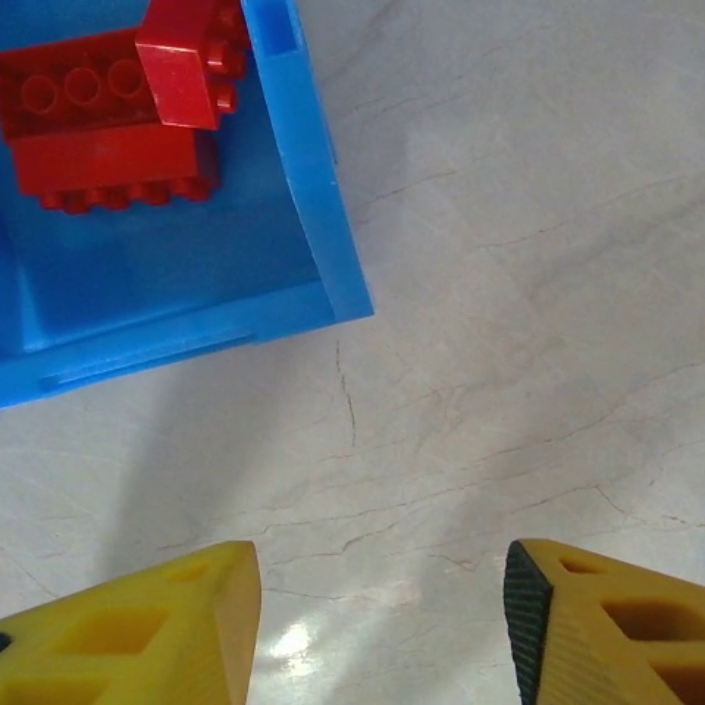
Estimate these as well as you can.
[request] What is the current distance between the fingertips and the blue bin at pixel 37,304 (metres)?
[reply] 0.209 m.
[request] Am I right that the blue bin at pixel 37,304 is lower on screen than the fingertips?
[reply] No.
